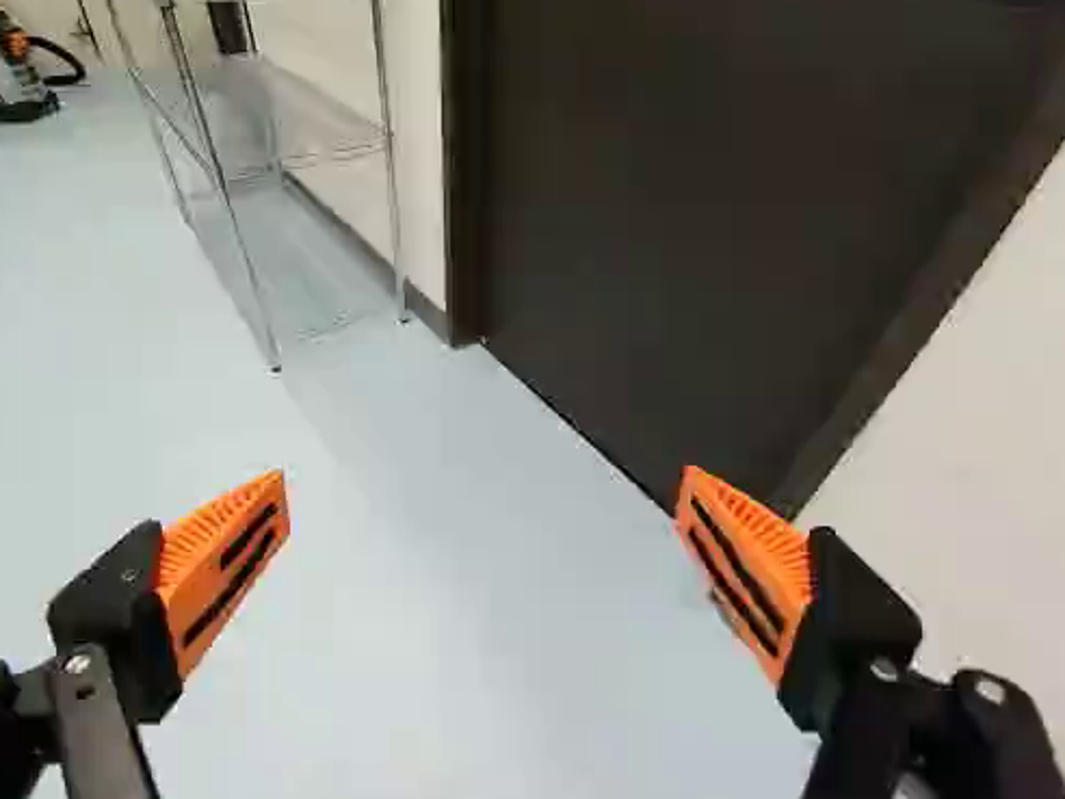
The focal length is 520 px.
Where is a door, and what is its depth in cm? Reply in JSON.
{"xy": [693, 150], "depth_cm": 72.6}
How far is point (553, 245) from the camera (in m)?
1.057
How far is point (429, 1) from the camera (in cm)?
97.8
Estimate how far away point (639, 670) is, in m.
0.854
